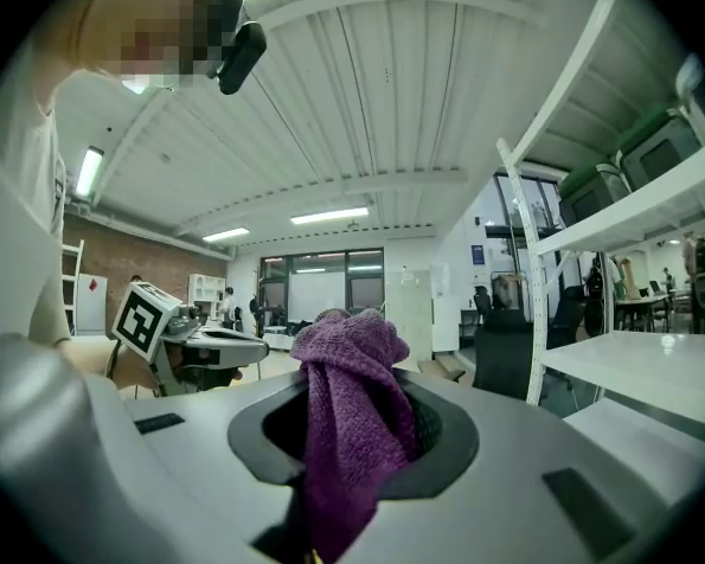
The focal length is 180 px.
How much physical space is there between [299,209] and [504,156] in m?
3.038

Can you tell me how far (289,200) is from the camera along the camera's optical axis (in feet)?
7.699

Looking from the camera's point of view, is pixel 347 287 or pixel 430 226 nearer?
pixel 430 226

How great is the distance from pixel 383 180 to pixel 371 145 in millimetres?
519

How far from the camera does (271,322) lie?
14.796ft

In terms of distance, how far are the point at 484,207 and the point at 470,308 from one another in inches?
104.25

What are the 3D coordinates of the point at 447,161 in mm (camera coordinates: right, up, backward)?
(1160, 1476, -1796)

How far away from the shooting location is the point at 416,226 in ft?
12.383

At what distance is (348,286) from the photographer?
4.264m

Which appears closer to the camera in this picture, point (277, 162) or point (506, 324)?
point (506, 324)

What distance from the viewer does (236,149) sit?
1523 mm

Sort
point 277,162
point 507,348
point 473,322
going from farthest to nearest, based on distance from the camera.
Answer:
point 473,322 → point 277,162 → point 507,348

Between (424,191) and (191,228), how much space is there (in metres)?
4.364

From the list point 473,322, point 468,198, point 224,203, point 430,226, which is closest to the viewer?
point 468,198

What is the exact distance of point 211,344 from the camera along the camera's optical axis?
0.172 meters

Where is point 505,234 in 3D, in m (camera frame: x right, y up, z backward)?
(3.783, 1.181, -3.553)

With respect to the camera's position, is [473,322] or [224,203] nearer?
[224,203]

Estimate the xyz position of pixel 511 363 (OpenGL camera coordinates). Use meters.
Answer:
(1.171, -0.607, -0.999)

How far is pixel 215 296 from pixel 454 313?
18.226ft

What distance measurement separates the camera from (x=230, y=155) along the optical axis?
62.40 inches

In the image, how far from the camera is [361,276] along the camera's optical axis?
421.7cm

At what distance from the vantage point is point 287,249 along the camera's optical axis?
450.7cm

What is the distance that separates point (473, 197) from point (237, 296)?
568.3cm
